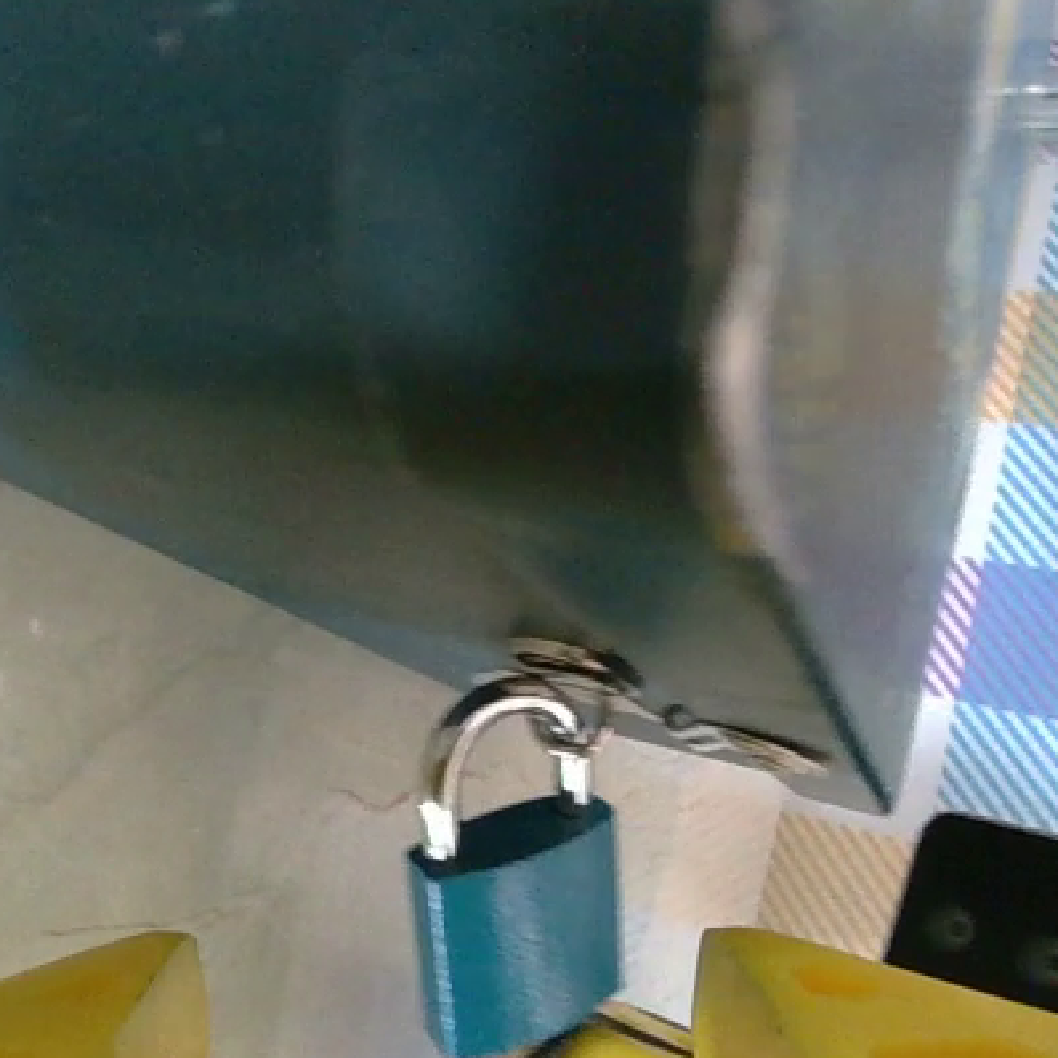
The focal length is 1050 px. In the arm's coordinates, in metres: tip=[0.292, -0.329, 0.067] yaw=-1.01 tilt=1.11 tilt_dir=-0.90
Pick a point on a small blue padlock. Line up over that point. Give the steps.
Small blue padlock: pixel (517, 886)
Where the gripper would land: (65, 854)
Offset right in the picture ≈ 0.019 m
Offset up in the picture ≈ -0.002 m
Picture right, in the arm's axes = (cos(yaw), sin(yaw)) = (cos(-1.01), sin(-1.01)) = (0.532, -0.847)
Picture up, in the arm's axes = (-sin(yaw), cos(yaw)) = (0.847, 0.532)
Move = offset right * picture right + offset up * picture up = 0.019 * (0.532, -0.847) + (-0.002) * (0.847, 0.532) = (0.008, -0.017) m
Target = tip + move = (0.292, -0.329) + (0.008, -0.017) = (0.300, -0.346) m
Length of the move = sqrt(0.008^2 + (-0.017)^2) = 0.019 m
Lined up already (within 0.02 m)? 0.019 < 0.02, so yes
